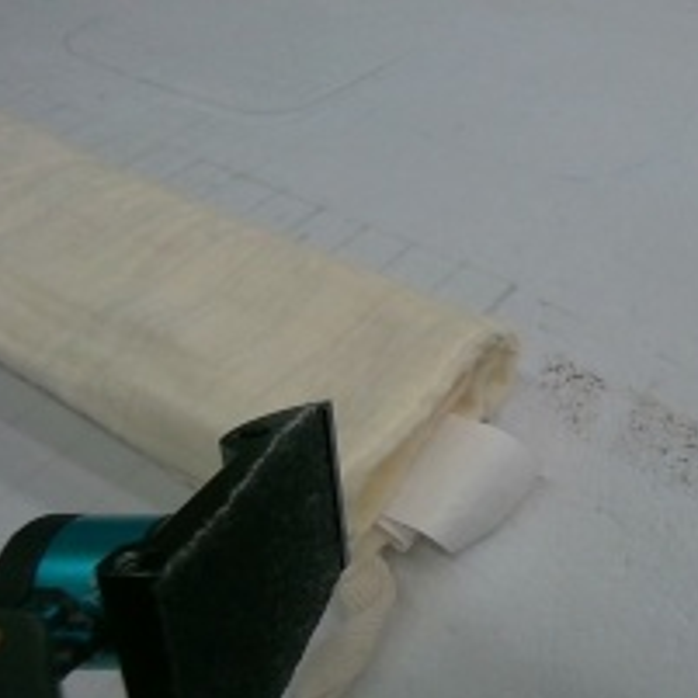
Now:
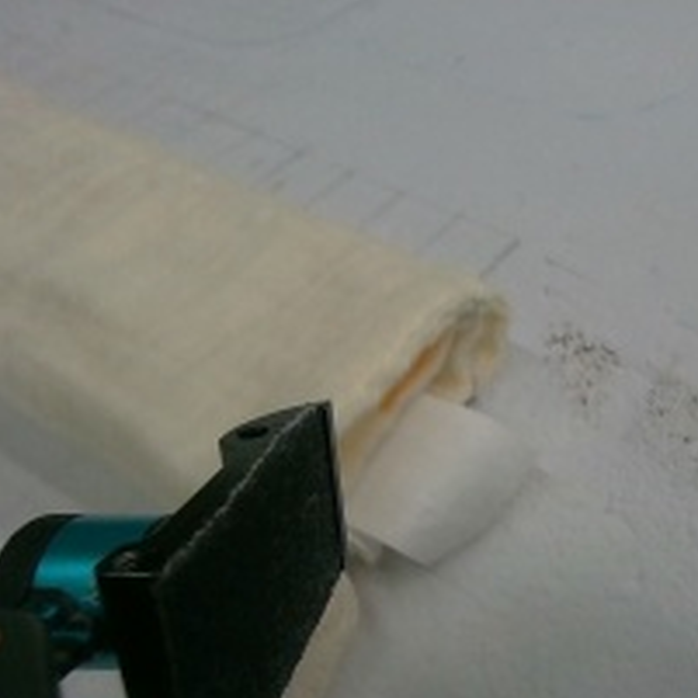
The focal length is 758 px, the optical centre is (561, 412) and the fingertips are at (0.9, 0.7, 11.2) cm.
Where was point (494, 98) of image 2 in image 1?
[490, 162]
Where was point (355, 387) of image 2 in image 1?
[410, 404]
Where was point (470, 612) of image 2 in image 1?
[485, 591]
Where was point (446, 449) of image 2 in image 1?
[469, 457]
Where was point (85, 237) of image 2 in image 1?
[160, 283]
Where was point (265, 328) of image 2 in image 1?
[326, 358]
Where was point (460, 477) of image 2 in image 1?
[480, 480]
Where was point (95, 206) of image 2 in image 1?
[166, 256]
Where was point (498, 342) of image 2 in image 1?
[508, 370]
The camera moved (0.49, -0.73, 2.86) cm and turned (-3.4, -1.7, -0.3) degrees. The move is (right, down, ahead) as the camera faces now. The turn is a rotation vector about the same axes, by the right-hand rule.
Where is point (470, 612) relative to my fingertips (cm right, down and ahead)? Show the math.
Same point in image 1: (485, 591)
Lens distortion: small
Without the rotation = (485, 591) rotated by (3.4, 1.7, 0.3) degrees = (508, 543)
Parallax in y = 543 - 612 = -69 px
Pixels from centre = 543 - 412 = 131 px
Depth = (focal length · move down - pixels from centre · move ahead) / parallax = (758 · (-0.73) - 131 · 2.86) / (-69) = (-553.34 - 374.66) / (-69) = -928 / (-69) = 13.4 cm
Right of the camera = (x - centre x) · depth / focal length = (470 - 561) · 13.4 / 758 = -1.6 cm
Down from the camera = (y - centre y) · depth / focal length = (612 - 412) · 13.4 / 758 = 3.5 cm
From the fingertips = (right, down, depth) - fingertips = (-1.6, 3.5, 13.4) - (0.9, 0.7, 11.2) = (-2.5, 2.8, 2.2) cm
Would the fingertips close on that exact spot? no
